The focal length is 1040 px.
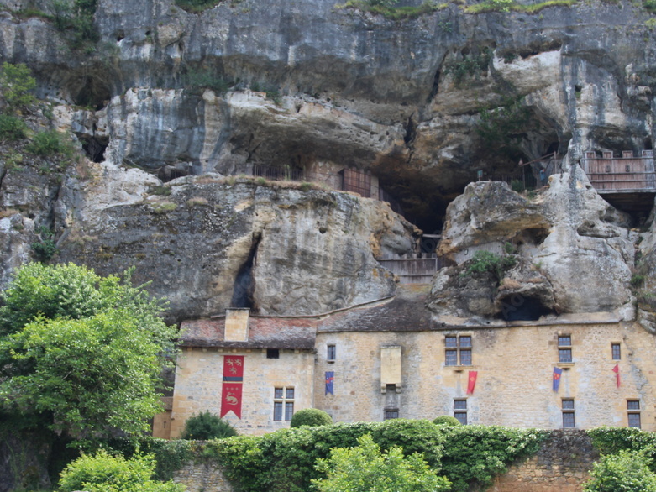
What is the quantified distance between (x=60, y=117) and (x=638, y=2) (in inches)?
914

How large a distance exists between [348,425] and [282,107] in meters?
18.2

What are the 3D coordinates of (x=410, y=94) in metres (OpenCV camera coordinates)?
(3.38, -6.22, 42.72)

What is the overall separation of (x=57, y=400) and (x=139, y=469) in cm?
306

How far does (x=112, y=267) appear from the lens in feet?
120

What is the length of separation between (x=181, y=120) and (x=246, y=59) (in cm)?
355

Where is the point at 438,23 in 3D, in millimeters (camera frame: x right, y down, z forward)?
(4484, -9015, 42107)

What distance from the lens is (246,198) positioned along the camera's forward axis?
126 ft

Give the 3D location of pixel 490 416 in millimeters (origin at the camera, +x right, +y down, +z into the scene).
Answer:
(5073, 5323, 32415)

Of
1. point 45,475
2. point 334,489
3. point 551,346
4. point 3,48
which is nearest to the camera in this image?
point 334,489

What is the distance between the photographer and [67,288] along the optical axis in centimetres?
2890

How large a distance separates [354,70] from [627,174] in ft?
37.8

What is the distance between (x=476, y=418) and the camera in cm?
3248

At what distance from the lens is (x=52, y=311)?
28.5m

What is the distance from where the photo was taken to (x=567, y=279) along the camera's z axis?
35352 mm

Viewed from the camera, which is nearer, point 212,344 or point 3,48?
point 212,344

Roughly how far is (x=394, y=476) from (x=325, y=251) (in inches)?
648

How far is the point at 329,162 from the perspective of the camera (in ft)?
143

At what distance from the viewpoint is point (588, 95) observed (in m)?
39.7

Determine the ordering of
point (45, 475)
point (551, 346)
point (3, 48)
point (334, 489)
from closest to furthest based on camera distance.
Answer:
point (334, 489) → point (45, 475) → point (551, 346) → point (3, 48)

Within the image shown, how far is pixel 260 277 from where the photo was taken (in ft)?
121

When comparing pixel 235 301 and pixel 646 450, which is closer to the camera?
pixel 646 450

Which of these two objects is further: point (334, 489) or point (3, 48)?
point (3, 48)
